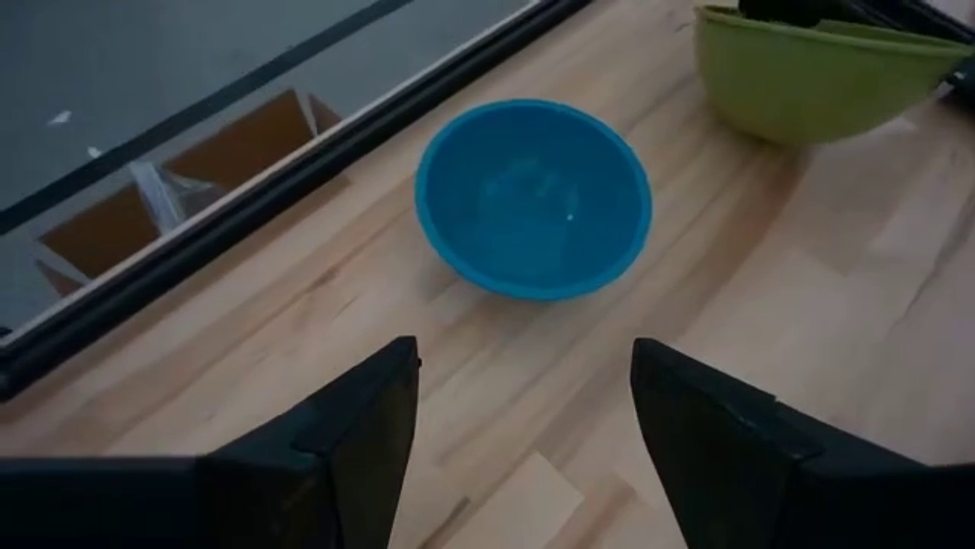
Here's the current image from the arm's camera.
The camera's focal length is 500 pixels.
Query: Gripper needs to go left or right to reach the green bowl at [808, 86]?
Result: right
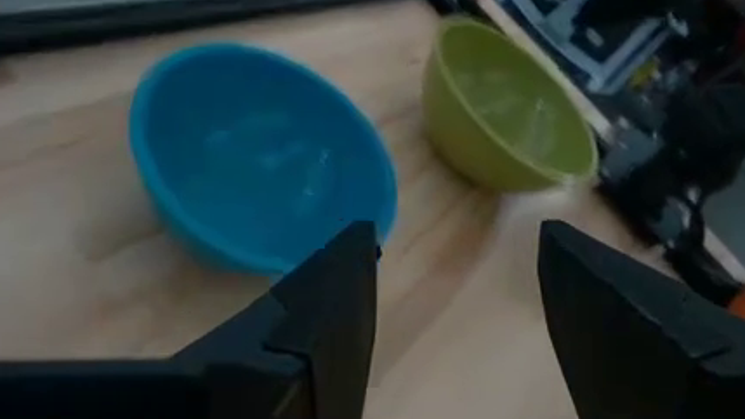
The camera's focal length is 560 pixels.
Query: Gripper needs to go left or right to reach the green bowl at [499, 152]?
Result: right
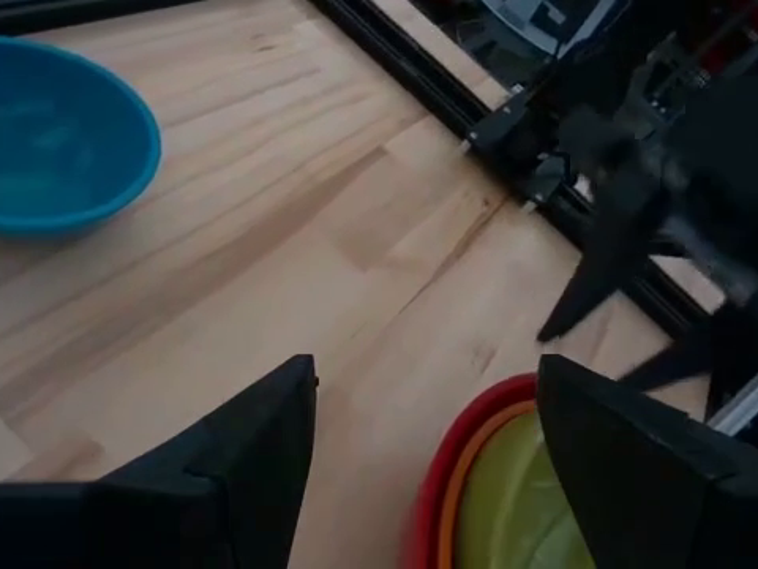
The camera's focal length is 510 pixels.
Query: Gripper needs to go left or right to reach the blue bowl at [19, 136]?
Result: left
